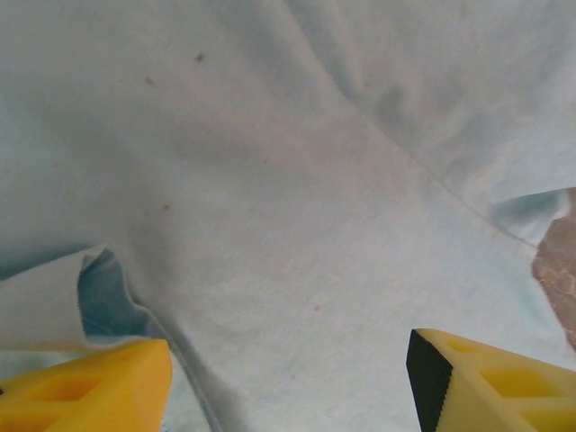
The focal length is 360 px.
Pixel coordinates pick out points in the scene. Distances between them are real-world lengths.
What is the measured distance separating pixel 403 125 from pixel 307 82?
4.2cm

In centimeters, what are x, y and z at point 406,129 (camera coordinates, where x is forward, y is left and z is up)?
(13.0, -4.5, 3.2)

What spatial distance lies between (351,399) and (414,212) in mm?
90

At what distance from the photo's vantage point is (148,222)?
10.5 cm

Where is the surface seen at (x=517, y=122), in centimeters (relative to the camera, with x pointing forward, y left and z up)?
(15.1, -10.1, 4.0)

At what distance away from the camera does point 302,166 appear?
11.9cm

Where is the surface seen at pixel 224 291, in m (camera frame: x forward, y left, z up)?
(0.121, 0.020, -0.025)

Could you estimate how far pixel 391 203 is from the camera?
13.8 centimetres

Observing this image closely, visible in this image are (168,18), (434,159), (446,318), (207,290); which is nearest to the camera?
(168,18)

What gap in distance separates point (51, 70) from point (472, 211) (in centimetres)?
16.1

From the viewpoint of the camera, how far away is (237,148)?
0.109 metres

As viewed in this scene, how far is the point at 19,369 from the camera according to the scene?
0.310ft

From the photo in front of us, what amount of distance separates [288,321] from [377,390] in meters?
0.067

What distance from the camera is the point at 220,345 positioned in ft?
0.416

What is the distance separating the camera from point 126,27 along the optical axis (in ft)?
0.295

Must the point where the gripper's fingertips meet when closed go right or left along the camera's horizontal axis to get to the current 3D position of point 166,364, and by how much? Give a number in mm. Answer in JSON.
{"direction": "left", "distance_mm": 32}

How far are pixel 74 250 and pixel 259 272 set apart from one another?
0.189ft

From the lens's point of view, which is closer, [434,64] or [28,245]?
[28,245]

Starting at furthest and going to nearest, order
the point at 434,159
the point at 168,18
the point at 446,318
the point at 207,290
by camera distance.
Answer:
the point at 446,318, the point at 434,159, the point at 207,290, the point at 168,18

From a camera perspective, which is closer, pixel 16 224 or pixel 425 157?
pixel 16 224

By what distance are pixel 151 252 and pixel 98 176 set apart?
0.027 m

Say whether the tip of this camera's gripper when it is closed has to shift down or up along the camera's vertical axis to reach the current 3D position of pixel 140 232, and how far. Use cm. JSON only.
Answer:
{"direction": "up", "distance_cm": 3.0}

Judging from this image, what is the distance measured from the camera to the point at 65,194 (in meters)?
0.095

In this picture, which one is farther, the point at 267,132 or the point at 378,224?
the point at 378,224

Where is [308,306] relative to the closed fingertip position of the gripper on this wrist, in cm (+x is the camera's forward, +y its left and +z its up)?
(4.3, -0.8, 0.0)

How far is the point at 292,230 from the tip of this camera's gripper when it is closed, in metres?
0.043

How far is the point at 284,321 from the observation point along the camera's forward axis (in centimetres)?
13.5
